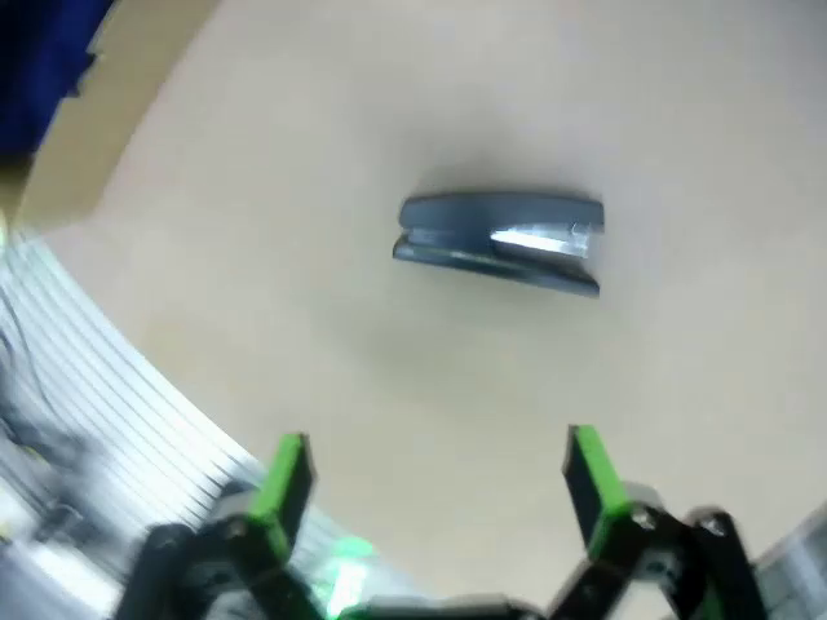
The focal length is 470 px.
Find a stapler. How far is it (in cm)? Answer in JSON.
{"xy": [499, 244], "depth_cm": 25.2}
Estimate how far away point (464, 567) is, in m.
0.38
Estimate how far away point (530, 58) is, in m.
0.23
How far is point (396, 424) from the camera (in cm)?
32.4
